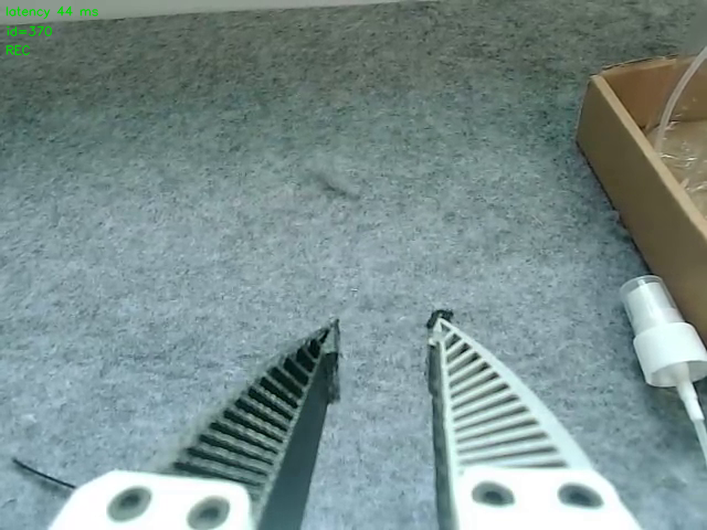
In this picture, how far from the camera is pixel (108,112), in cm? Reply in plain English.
I'd estimate 33.6 centimeters.
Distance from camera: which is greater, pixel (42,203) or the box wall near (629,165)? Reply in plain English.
Pixel (42,203) is deeper.
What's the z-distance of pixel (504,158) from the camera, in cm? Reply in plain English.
Somewhere near 27.3 centimeters.
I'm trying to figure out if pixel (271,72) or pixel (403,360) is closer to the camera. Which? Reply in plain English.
Pixel (403,360) is closest.
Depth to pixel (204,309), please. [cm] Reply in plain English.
It's about 24.0 centimeters away.
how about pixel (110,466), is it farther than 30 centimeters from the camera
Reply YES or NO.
NO
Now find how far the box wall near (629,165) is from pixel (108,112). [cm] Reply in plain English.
Around 31.5 centimeters.
